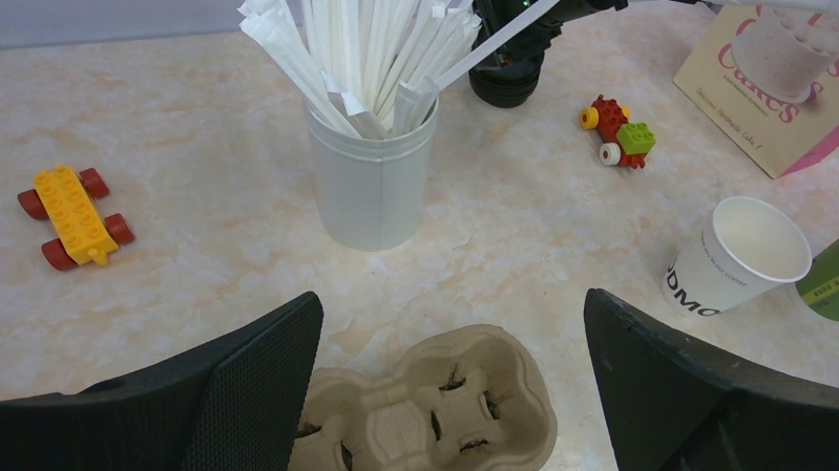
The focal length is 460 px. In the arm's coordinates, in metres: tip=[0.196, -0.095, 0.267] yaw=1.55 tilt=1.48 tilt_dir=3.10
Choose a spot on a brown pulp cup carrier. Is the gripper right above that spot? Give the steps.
Brown pulp cup carrier: at (443, 427)
Going straight down, the gripper lands at: (414, 424)
Error right in the image ≈ 0.023 m
Error up in the image ≈ 0.007 m
Image right, in the arm's axes = (cos(yaw), sin(yaw)) = (cos(1.55), sin(1.55)) = (0.021, 1.000)
Image up, in the arm's axes = (-sin(yaw), cos(yaw)) = (-1.000, 0.021)
Move = error right × image right + error up × image up = 0.023 × (0.021, 1.000) + 0.007 × (-1.000, 0.021) = (-0.007, 0.023) m
New position = tip + move = (0.196, -0.095) + (-0.007, 0.023) = (0.189, -0.072) m
Length of the move = √((-0.007)² + 0.023²) = 0.024 m
Lined up (within 0.02 m)? 0.024 ≥ 0.02, so no
